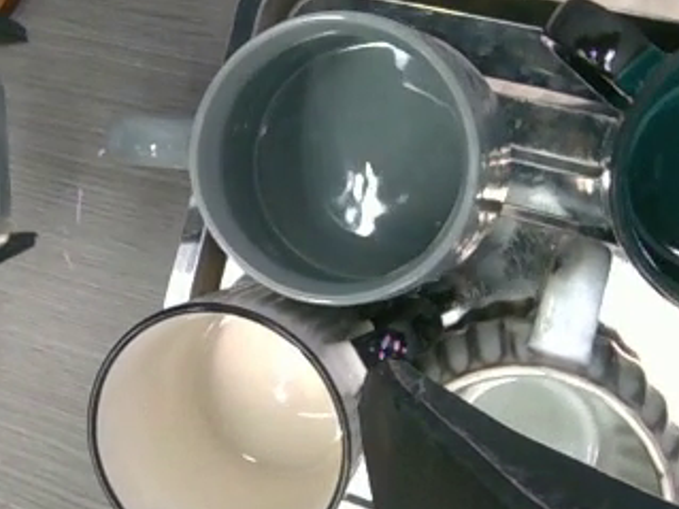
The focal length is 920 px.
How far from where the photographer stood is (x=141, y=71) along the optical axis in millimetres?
390

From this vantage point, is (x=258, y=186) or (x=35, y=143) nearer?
(x=258, y=186)

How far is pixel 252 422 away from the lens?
30.4cm

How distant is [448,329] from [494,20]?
11.8 cm

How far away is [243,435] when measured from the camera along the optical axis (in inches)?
12.06

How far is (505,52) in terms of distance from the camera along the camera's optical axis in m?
0.362

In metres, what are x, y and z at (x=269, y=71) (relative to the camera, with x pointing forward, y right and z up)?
(0.311, -0.024, 0.061)

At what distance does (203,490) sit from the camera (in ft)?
1.012

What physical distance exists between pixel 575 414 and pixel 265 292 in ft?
0.364

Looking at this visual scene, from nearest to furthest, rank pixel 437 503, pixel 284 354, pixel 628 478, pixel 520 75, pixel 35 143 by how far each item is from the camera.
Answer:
pixel 437 503, pixel 284 354, pixel 628 478, pixel 520 75, pixel 35 143

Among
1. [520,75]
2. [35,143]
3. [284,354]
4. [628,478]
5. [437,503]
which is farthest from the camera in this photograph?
[35,143]

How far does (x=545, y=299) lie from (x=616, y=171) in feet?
0.151

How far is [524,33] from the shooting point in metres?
0.359

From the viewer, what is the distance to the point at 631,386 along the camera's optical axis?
0.300m

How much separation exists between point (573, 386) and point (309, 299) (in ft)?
0.268

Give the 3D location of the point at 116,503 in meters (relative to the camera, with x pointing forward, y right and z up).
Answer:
(0.303, -0.076, -0.085)

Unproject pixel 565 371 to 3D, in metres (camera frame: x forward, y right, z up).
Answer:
(0.292, 0.065, -0.035)

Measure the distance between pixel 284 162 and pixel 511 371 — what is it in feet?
0.347

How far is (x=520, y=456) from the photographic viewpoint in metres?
0.105

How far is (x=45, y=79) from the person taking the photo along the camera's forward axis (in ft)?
1.307

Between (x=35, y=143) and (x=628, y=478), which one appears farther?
(x=35, y=143)

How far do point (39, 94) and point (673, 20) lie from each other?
253mm

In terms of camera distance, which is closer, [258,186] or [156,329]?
[156,329]
